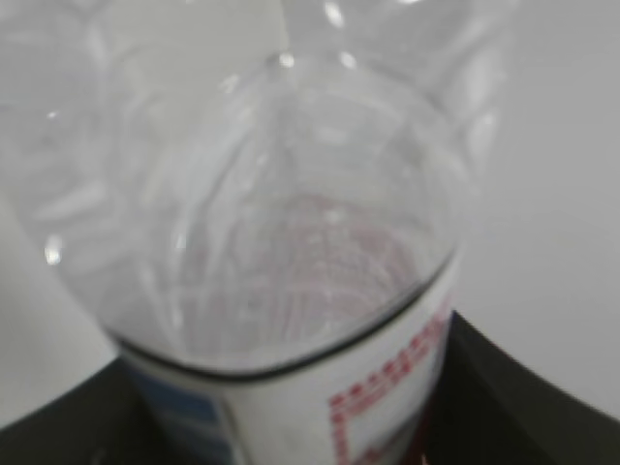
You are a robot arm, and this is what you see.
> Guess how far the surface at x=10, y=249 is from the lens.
8.6 in
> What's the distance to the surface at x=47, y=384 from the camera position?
9.1 in
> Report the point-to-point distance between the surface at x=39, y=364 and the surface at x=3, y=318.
1.2 in
